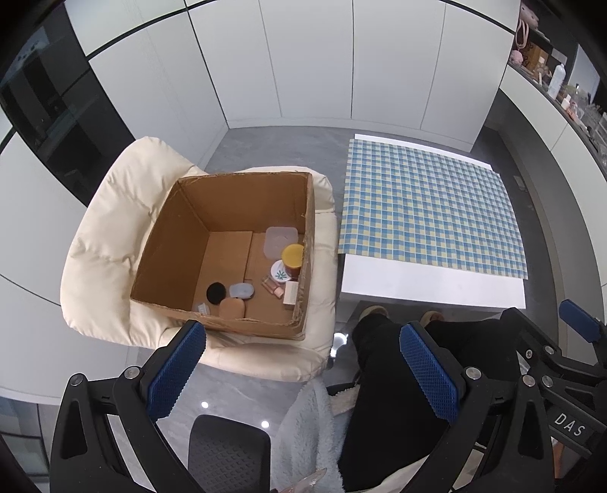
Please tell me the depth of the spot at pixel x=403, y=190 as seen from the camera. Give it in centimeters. about 59.1 cm
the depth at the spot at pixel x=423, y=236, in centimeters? about 52.9 cm
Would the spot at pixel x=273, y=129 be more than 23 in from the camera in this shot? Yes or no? yes
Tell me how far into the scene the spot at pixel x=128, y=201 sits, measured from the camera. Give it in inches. about 17.1 in
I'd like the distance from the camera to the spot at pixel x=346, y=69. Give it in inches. about 38.7 in
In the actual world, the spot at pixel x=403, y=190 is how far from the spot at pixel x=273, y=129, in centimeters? about 121.7 cm
